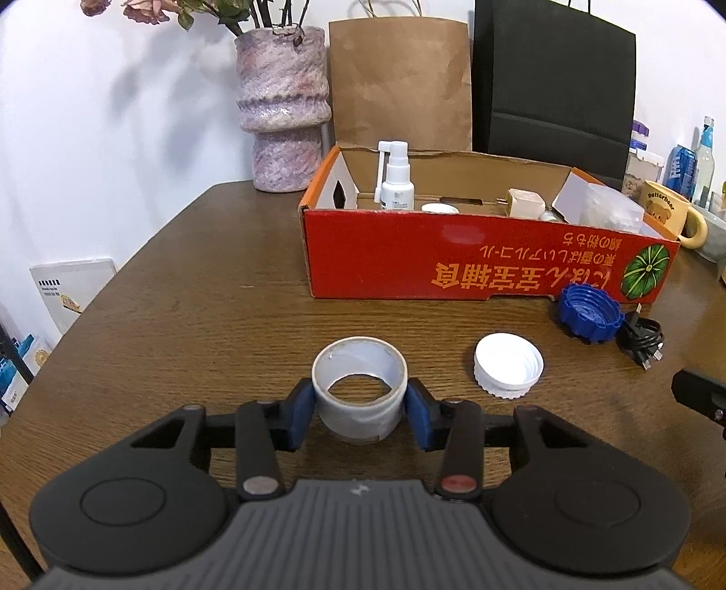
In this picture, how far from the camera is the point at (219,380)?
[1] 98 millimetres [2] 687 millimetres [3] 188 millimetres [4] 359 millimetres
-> [3]
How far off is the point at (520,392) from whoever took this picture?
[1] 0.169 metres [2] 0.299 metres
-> [1]
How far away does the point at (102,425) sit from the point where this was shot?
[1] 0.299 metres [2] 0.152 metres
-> [2]
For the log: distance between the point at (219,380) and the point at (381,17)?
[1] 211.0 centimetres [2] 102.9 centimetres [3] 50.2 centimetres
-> [3]
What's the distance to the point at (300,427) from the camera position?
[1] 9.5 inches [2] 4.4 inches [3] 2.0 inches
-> [2]
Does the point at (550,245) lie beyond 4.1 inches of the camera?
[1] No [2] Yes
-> [2]
